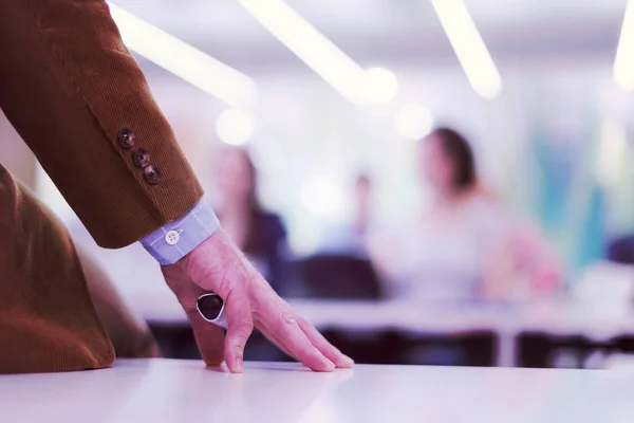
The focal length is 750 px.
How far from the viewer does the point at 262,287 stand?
0.83 meters

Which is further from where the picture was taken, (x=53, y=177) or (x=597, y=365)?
(x=597, y=365)

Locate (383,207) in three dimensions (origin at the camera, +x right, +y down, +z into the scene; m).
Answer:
(0.57, -0.03, 6.50)

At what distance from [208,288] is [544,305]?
4.63 meters

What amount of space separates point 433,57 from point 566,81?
1176mm

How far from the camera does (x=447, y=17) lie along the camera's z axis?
5.35 m

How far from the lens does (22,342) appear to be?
729 mm

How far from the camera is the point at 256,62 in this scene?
677 centimetres

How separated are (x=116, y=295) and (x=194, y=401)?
0.63 metres

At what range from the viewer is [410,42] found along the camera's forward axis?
20.6 ft

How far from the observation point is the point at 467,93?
21.6 feet

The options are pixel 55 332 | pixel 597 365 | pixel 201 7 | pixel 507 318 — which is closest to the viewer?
pixel 55 332

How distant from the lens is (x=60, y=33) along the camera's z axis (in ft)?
2.58

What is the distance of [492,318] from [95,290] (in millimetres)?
2593

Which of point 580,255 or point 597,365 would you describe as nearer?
point 597,365

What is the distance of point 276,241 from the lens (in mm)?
5359

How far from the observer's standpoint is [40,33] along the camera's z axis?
78 cm

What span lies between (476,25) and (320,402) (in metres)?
5.70

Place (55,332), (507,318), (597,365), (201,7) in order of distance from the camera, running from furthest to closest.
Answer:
1. (201,7)
2. (597,365)
3. (507,318)
4. (55,332)

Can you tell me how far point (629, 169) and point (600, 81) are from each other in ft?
2.71

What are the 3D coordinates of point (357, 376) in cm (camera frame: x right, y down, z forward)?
(4, 16, 73)

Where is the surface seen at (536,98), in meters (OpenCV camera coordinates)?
(1.90, -0.98, 6.50)

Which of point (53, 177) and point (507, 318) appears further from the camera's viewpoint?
point (507, 318)
